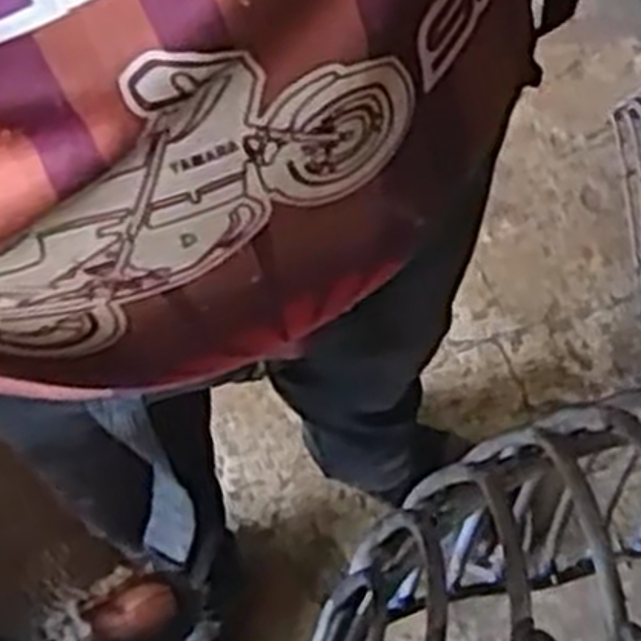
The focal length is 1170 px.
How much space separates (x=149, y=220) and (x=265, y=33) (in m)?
0.050

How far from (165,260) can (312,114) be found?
0.158 ft

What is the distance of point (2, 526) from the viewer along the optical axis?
0.829 feet

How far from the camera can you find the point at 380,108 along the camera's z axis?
0.871ft

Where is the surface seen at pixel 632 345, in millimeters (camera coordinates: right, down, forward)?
(340, 26, 1245)

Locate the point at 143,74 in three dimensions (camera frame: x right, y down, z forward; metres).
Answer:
(-0.031, -0.045, 0.222)

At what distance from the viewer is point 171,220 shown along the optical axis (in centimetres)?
26.2

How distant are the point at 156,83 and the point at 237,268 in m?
0.068

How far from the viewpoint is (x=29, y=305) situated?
279 millimetres

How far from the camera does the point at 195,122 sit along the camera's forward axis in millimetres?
244

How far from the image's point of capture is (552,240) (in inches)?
51.55

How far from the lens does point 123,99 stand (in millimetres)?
223

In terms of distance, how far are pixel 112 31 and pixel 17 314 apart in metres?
0.087

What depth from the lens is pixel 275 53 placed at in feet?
0.789

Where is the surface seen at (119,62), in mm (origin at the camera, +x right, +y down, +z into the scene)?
(-36, -47, 221)

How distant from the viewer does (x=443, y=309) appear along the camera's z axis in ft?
2.266

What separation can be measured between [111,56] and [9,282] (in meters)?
0.067
